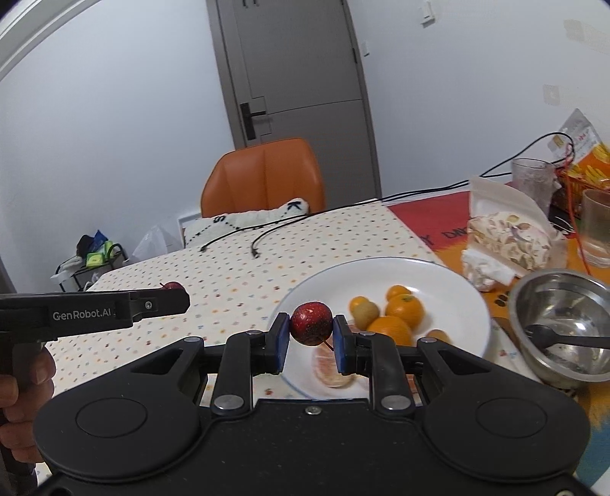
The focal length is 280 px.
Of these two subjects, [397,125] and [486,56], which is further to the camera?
[397,125]

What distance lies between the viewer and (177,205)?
1.721 metres

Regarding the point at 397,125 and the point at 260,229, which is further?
the point at 397,125

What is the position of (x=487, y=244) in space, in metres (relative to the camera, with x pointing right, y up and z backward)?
(0.239, 0.010, -0.340)

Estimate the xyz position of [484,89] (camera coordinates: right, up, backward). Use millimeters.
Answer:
(548, 521, -682)

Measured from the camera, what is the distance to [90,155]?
4.705 ft

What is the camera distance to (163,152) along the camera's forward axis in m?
1.564

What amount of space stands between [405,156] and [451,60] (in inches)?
26.40

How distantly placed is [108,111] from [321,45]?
146.5 cm

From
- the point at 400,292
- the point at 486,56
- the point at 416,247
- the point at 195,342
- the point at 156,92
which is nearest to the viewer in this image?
the point at 195,342

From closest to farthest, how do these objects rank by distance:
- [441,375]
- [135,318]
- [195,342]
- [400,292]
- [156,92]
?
[441,375] < [195,342] < [135,318] < [400,292] < [156,92]

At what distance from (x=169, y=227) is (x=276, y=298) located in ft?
5.538

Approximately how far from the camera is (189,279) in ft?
1.549

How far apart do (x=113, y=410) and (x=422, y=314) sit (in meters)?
0.262

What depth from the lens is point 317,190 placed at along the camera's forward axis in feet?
2.862

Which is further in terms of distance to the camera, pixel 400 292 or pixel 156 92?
pixel 156 92

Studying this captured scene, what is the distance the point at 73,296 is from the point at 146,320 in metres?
0.333

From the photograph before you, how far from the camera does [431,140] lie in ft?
3.653

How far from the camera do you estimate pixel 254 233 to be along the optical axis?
61.1 cm

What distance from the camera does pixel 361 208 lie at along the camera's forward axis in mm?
616

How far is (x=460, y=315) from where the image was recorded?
0.245 meters

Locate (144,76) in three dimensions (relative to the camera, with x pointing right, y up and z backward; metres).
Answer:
(-1.085, 1.121, -1.322)

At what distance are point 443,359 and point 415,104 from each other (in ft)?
4.416
